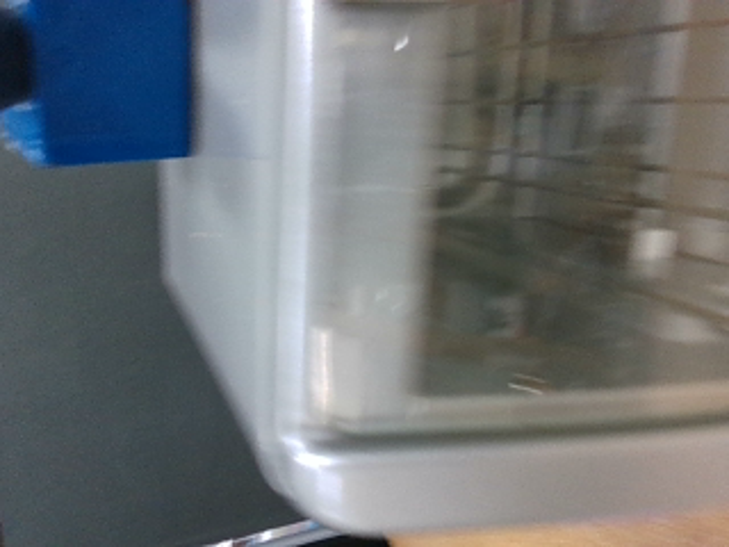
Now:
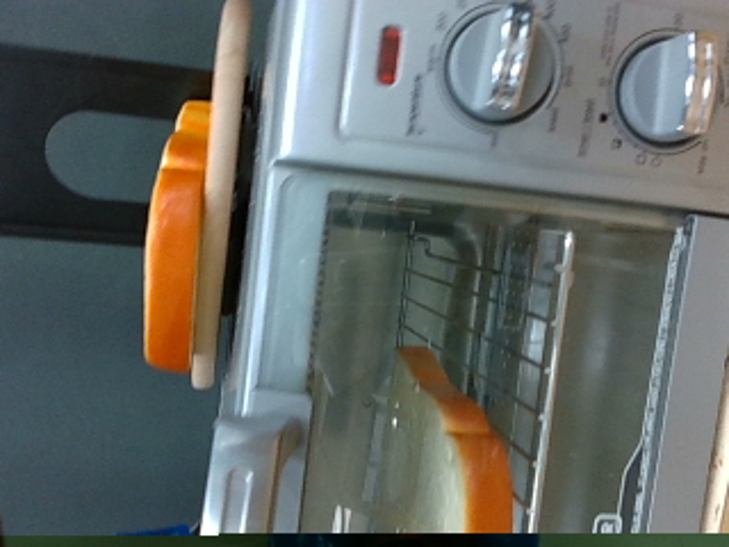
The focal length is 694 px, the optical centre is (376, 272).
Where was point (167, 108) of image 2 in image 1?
out of view
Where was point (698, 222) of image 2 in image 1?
out of view
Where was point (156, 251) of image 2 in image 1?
out of view
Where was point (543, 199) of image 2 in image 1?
out of view
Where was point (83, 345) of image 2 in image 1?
out of view
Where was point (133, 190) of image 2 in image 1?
out of view
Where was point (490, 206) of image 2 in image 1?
out of view
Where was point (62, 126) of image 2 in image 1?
out of view
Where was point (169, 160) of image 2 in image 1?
out of view
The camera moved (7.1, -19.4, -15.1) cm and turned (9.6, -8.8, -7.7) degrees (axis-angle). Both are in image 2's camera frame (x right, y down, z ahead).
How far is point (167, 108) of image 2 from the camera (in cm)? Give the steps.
Same point in image 1: out of view, so can't triangulate
Depth ≈ 39.3 cm
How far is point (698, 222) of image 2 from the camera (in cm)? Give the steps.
Same point in image 1: out of view, so can't triangulate
Depth ≈ 25.9 cm
